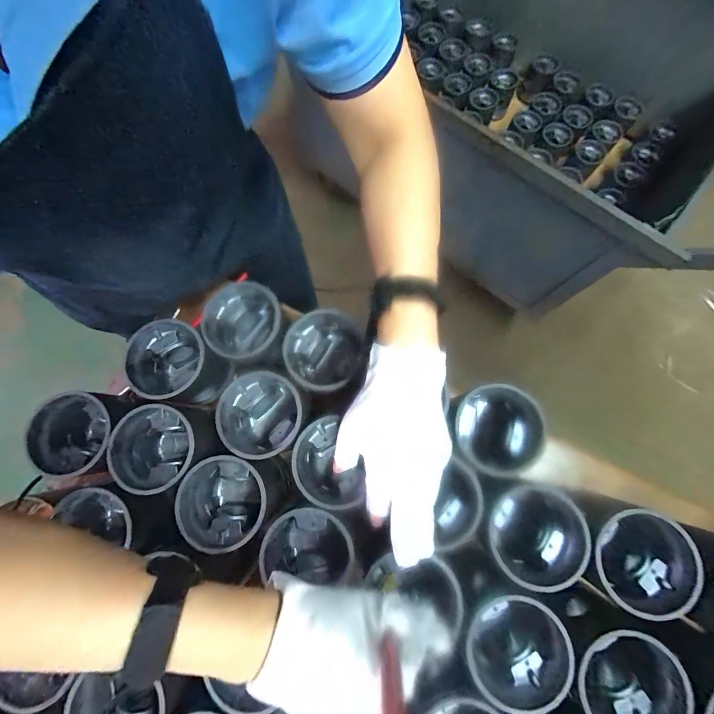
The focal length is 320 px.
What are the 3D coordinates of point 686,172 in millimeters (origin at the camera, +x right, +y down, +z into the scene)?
(949, -531, 915)

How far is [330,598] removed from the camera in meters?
0.233

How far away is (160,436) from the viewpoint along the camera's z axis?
39.5 cm

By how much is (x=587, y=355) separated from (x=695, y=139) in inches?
40.05

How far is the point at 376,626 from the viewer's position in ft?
0.734

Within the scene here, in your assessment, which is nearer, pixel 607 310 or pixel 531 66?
pixel 531 66

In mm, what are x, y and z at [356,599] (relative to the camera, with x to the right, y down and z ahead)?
(0, 183, 240)

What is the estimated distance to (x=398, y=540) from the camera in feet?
0.957

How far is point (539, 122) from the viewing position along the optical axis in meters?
1.041

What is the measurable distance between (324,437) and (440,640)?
0.192m

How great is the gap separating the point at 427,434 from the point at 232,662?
0.662 feet

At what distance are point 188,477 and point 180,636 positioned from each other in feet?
0.534

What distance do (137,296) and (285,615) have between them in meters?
0.368

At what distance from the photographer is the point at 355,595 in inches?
9.52

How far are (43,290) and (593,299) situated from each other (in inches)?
80.10

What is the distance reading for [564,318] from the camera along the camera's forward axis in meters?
1.781

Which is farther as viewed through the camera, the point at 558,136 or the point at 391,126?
the point at 558,136

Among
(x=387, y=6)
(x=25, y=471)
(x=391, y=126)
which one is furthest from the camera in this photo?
(x=25, y=471)

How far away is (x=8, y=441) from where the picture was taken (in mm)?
432

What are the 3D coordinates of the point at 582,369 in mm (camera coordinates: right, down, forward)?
(1215, 69, 1708)

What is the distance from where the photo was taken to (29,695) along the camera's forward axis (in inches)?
12.00

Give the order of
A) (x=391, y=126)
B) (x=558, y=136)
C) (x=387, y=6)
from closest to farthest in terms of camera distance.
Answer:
1. (x=387, y=6)
2. (x=391, y=126)
3. (x=558, y=136)
